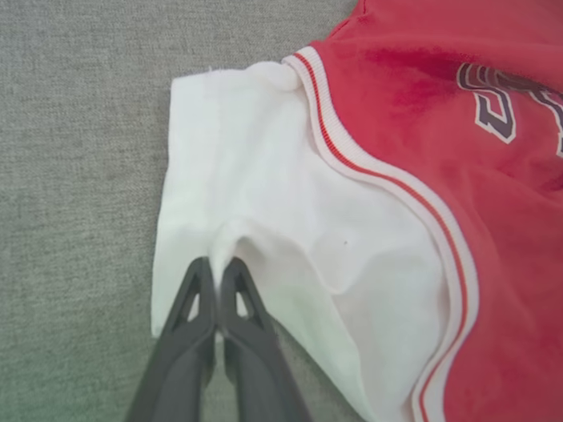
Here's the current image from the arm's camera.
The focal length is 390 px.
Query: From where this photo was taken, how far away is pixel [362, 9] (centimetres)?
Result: 19.5
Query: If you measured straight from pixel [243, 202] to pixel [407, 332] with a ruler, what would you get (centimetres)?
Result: 6.6
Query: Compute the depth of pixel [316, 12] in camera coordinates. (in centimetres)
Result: 19.2
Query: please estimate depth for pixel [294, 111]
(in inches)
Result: 5.8
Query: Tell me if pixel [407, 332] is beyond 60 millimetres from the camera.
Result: Yes.
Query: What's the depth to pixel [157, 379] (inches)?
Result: 2.5
